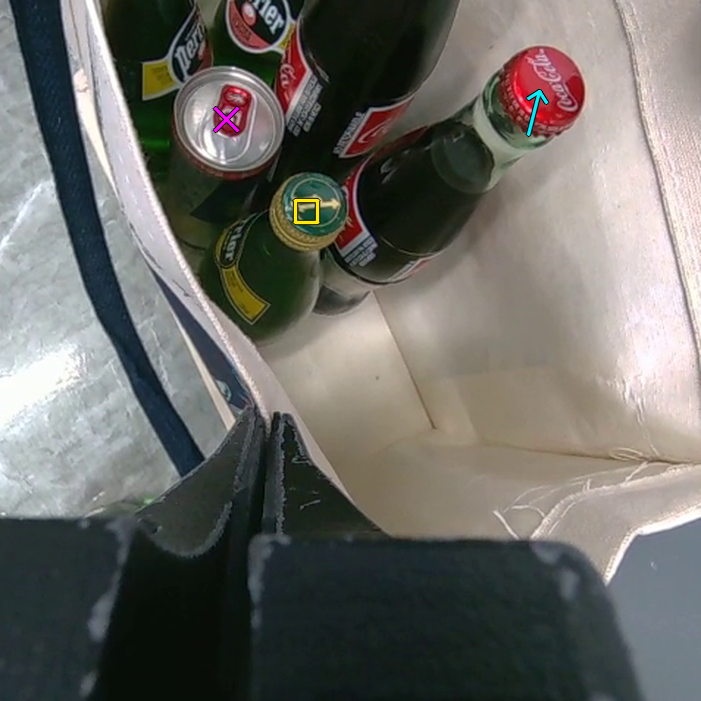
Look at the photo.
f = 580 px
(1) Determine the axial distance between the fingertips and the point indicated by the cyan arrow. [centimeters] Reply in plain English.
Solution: It's 9.0cm.
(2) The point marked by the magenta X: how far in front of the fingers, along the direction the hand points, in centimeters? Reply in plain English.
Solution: The point marked by the magenta X: 17.1cm.
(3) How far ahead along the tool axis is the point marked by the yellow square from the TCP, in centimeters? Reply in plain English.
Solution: Roughly 9.5cm.
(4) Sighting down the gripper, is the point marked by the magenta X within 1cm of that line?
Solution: no
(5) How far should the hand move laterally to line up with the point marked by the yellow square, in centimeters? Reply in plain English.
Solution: For the point marked by the yellow square: 0.9cm right.
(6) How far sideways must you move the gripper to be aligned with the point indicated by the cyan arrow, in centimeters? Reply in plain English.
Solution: Probably 7.8cm right.
